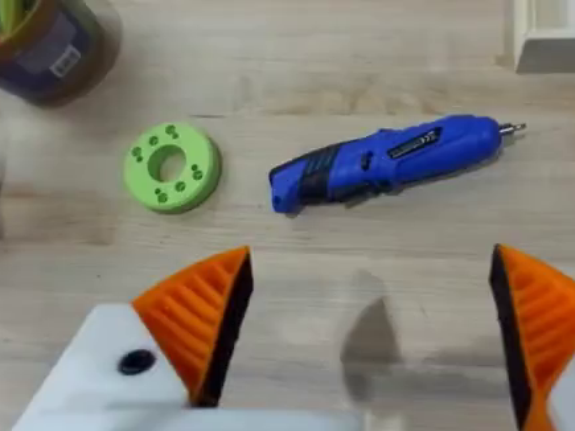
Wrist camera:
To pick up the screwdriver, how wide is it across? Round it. 5 centimetres
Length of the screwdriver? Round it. 23 centimetres
